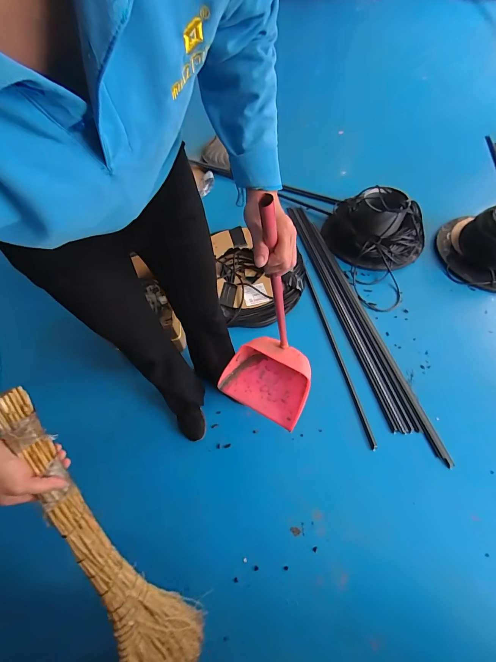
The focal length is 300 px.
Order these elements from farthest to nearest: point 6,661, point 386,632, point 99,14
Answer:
point 6,661
point 386,632
point 99,14

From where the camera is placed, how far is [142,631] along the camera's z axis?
57.8 cm

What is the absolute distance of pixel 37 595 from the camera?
121.8cm

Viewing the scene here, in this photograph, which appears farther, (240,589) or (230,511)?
(230,511)

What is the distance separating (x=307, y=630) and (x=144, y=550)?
48.6 centimetres

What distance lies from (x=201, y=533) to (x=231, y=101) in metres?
1.06

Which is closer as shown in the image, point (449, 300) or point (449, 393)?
point (449, 393)

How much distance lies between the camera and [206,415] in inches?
43.31

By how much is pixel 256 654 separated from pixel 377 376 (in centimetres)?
89.0

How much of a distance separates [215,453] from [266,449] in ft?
0.58

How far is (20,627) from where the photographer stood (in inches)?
44.25

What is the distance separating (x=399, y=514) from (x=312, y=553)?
0.993ft

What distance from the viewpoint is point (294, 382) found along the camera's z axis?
0.95 m

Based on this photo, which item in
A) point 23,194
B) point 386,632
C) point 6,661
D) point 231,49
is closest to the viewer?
point 23,194

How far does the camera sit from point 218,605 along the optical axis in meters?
0.83

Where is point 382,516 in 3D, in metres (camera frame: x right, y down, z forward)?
(0.421, 0.580, 0.951)

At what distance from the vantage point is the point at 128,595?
0.56 meters

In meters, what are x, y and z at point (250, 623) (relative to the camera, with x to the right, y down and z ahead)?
(0.006, 0.781, 0.811)

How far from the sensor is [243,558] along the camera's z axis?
35.05 inches

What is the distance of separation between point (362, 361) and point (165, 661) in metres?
1.01

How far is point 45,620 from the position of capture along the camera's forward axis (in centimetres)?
116.2

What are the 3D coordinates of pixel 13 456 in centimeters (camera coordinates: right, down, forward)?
(-31.7, 16.9, 41.0)
